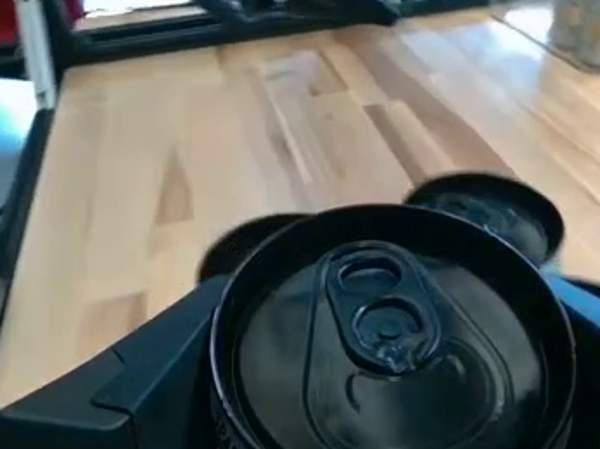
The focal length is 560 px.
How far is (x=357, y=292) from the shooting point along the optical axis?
9.3cm

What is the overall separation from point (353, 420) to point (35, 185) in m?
0.50

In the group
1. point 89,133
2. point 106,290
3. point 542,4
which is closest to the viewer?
point 106,290

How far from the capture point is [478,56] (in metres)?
0.66

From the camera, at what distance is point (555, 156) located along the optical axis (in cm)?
48.4

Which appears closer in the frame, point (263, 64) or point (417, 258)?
point (417, 258)

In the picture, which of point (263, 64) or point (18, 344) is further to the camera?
point (263, 64)

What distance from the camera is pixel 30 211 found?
48.2cm

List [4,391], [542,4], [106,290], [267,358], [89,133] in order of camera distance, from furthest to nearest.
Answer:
[542,4], [89,133], [106,290], [4,391], [267,358]

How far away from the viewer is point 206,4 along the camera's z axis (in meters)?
0.70

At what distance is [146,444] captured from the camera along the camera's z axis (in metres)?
0.07

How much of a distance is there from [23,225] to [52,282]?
8.4 centimetres

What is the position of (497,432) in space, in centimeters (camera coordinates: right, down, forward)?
(2.8, 2.9, 7.8)

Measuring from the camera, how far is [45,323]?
38.2cm

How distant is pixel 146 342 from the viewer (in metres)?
0.08

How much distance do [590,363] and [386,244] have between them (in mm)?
37

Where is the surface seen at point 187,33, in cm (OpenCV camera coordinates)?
(-14.3, -24.6, 72.3)

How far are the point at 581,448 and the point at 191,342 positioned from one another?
59mm

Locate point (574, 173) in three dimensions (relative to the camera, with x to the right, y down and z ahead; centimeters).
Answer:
(23.4, -4.3, 46.4)

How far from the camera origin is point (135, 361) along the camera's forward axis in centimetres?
7.2

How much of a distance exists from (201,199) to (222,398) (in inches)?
15.88

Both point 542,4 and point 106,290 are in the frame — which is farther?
point 542,4
